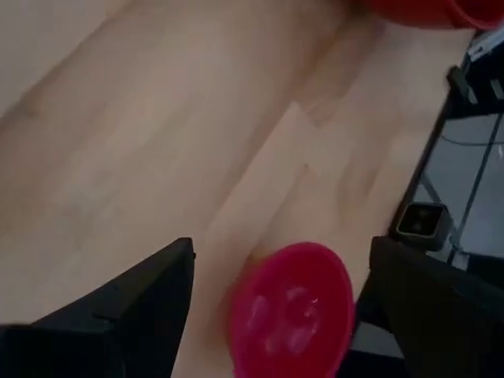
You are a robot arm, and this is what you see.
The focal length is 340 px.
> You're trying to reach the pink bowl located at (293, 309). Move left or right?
Right.
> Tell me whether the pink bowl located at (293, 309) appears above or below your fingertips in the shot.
Below.
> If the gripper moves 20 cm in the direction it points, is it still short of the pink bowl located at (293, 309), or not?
No.
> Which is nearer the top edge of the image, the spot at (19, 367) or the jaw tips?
The jaw tips.
